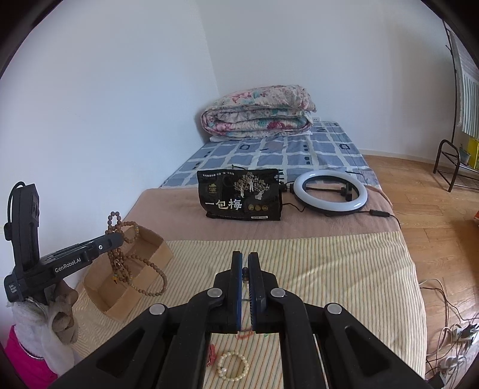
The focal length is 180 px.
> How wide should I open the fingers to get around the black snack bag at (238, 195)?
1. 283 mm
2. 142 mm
2.
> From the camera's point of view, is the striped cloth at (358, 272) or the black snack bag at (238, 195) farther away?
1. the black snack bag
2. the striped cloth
1.
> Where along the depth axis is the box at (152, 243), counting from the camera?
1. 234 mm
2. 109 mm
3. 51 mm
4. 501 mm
4.
